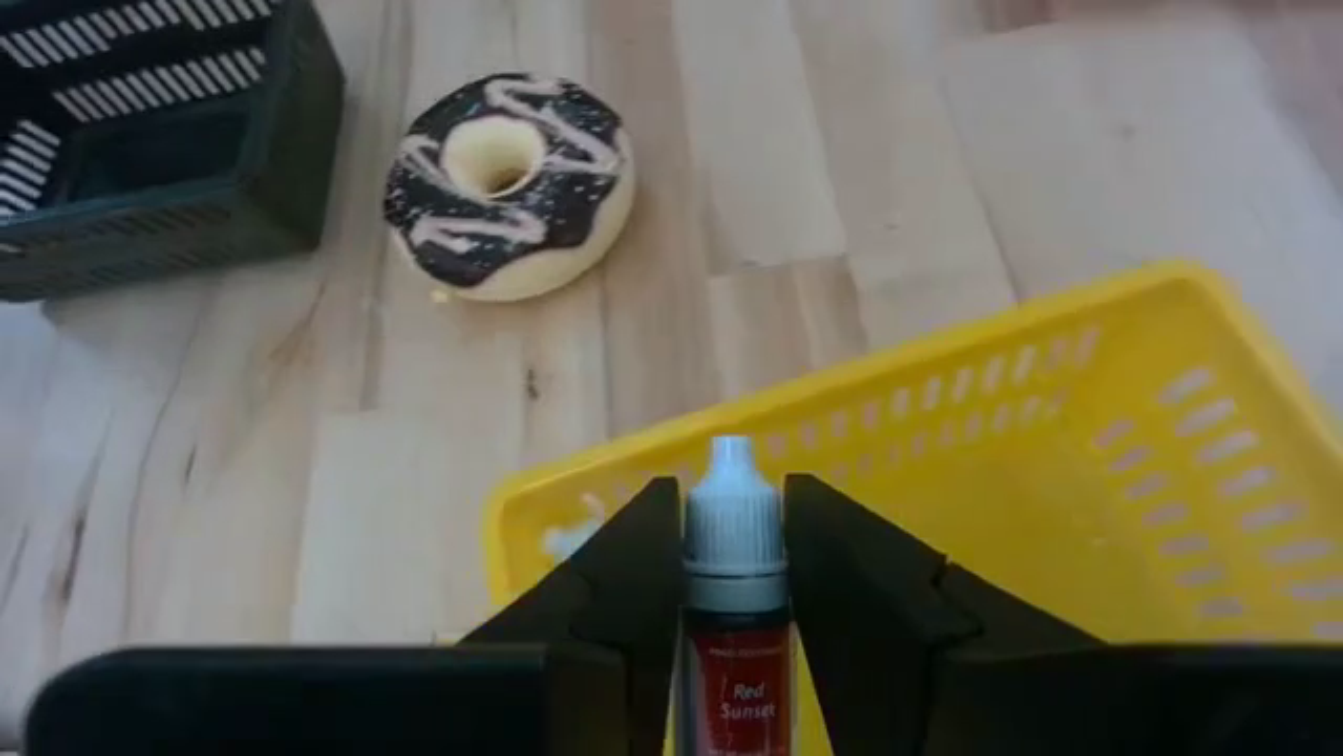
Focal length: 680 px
### Which of the image's two halves, right or left, should you print if you want the part of the yellow basket at 1088,437 out of the print?
left

### Hit the black basket at 171,112 sideways toward the nearest side edge of the frame. Which way is that, right or left?
left

